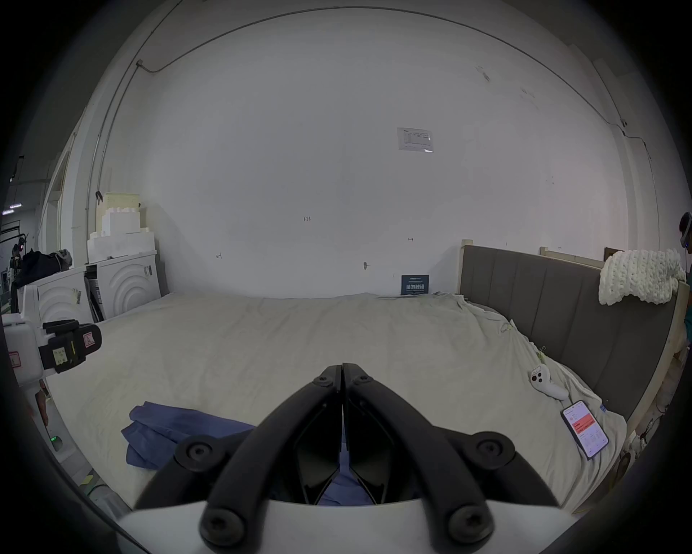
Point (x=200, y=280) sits 126 cm from the camera.
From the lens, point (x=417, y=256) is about 119 cm away.
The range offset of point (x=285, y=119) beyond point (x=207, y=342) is 41 cm.
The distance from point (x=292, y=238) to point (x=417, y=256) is 76 cm.
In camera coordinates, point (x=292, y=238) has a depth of 119 cm.
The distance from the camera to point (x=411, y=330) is 72 cm.
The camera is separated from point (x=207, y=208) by 115 cm.
